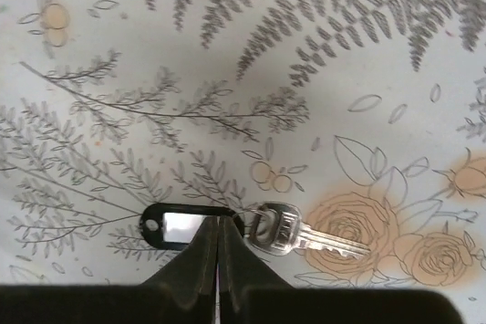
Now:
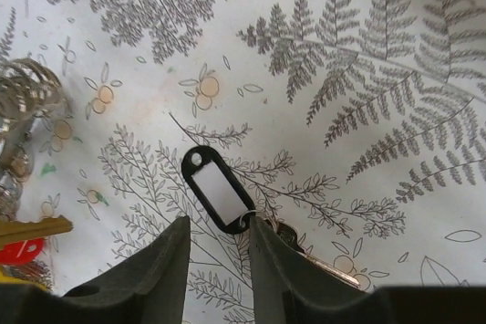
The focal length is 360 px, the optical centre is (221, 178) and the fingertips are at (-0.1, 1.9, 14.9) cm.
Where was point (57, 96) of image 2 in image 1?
out of view
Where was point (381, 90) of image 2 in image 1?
out of view
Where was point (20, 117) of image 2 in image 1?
out of view
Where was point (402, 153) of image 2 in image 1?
[285, 33]
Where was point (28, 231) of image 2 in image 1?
out of view
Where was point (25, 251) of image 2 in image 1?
out of view
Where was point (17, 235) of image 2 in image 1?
out of view
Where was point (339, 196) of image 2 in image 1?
[235, 100]
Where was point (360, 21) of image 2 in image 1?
out of view
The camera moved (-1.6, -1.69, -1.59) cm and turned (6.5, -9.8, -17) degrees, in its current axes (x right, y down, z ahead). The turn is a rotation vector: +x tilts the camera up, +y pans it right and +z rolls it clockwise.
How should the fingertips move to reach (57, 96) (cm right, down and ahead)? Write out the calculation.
Match in image 1: out of view, so can't triangulate
Estimated depth ≈ 20.3 cm
Right of the camera = (x − centre x) × depth ÷ focal length = (57 − 221) × 20.3 ÷ 360 = -9.2 cm
Down from the camera = (y − centre y) × depth ÷ focal length = (96 − 178) × 20.3 ÷ 360 = -4.6 cm
Offset = (right, down, depth) − fingertips = (-9.2, -4.6, 20.3) − (-0.1, 1.9, 14.9) = (-9.1, -6.5, 5.4) cm
Between the fingers? no
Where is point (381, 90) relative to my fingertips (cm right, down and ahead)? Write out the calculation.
Match in image 1: out of view, so can't triangulate
Estimated depth ≈ 14.9 cm
Right of the camera = (x − centre x) × depth ÷ focal length = (381 − 221) × 14.9 ÷ 360 = 6.6 cm
Down from the camera = (y − centre y) × depth ÷ focal length = (90 − 178) × 14.9 ÷ 360 = -3.6 cm
Offset = (right, down, depth) − fingertips = (6.6, -3.6, 14.9) − (-0.1, 1.9, 14.9) = (6.7, -5.5, 0.0) cm
Between the fingers? no
